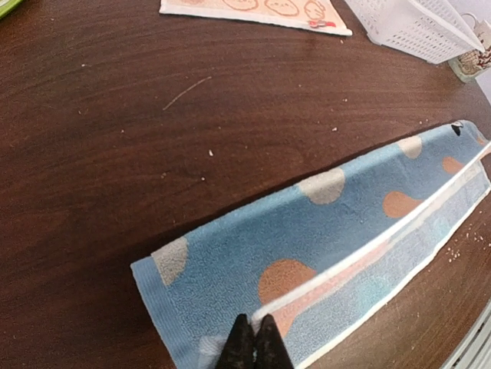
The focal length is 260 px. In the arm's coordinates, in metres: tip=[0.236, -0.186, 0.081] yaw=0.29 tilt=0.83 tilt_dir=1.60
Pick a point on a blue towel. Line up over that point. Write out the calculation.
Blue towel: pixel (314, 255)
Going straight down, the gripper lands at: (254, 325)
Error right in the picture ≈ 0.062 m
Error up in the picture ≈ 0.038 m
Picture right, in the arm's axes = (cos(yaw), sin(yaw)) = (cos(0.29), sin(0.29)) = (0.958, 0.286)
Picture up, in the arm's axes = (-sin(yaw), cos(yaw)) = (-0.286, 0.958)
Move = error right × picture right + error up × picture up = 0.062 × (0.958, 0.286) + 0.038 × (-0.286, 0.958) = (0.049, 0.054) m
Target = tip + move = (0.236, -0.186) + (0.049, 0.054) = (0.285, -0.132) m
Distance to move = √(0.049² + 0.054²) = 0.073 m
Lined up before the move (within 0.02 m)? 0.073 ≥ 0.02, so no
